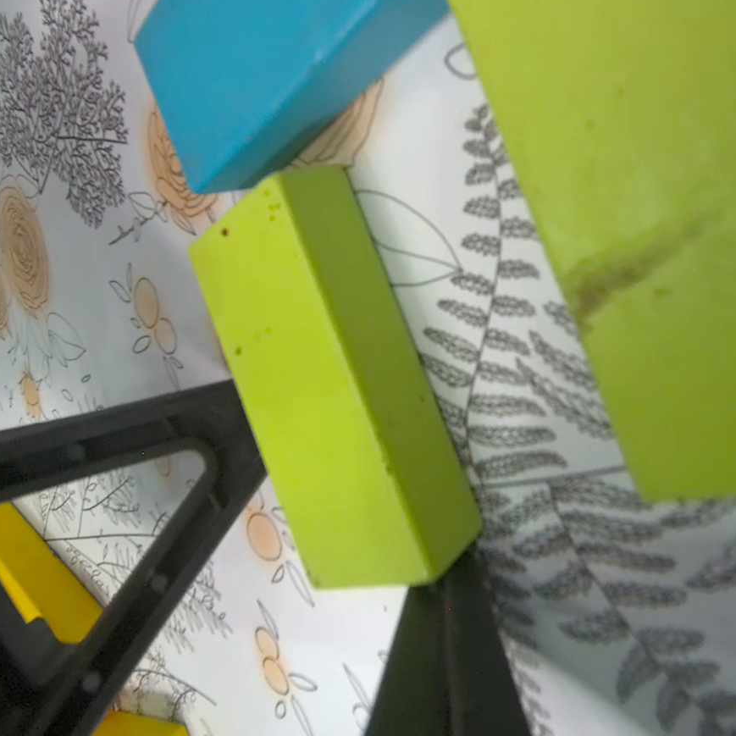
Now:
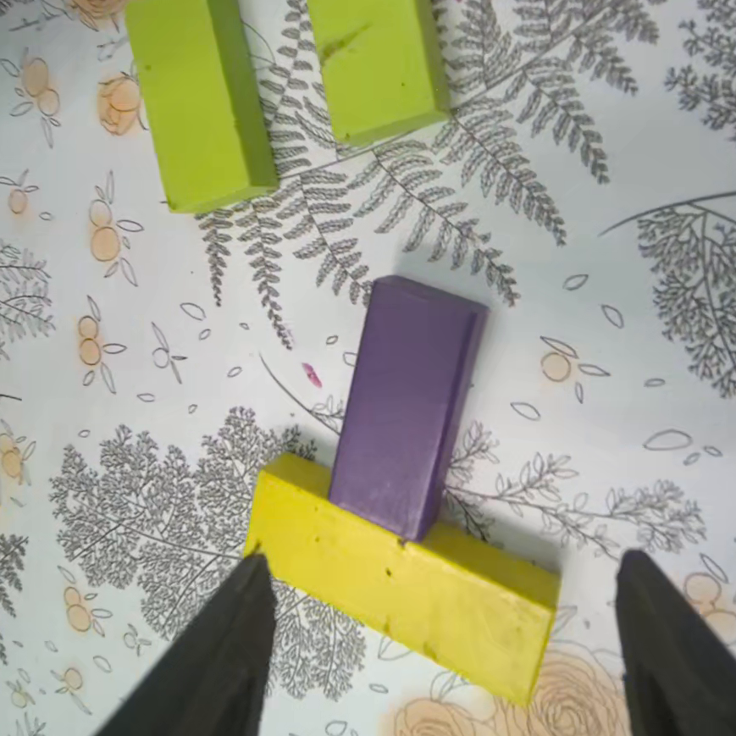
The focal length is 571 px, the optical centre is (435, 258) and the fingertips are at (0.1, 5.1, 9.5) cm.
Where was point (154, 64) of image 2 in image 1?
[247, 347]
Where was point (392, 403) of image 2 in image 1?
out of view
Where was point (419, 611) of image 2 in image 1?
out of view
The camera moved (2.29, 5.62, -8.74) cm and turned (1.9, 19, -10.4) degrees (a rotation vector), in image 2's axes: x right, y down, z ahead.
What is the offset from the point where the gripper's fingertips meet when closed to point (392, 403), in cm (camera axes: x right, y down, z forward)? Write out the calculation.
Same point in image 1: out of view, so can't triangulate
Depth ≈ 15.2 cm
Right of the camera ≈ -1.1 cm
Down from the camera ≈ 3.6 cm
From the fingertips = (right, down, depth) - fingertips = (-1.1, 3.6, 15.2) - (0.1, 5.1, 9.5) = (-1.2, -1.5, 5.7) cm
Is that point where the fingertips would close? no
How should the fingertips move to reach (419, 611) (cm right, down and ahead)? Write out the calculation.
Same point in image 1: out of view, so can't triangulate
Depth ≈ 15.4 cm
Right of the camera ≈ -0.4 cm
Down from the camera ≈ 8.9 cm
From the fingertips = (right, down, depth) - fingertips = (-0.4, 8.9, 15.4) - (0.1, 5.1, 9.5) = (-0.5, 3.8, 5.9) cm
Is that point where the fingertips would close? no
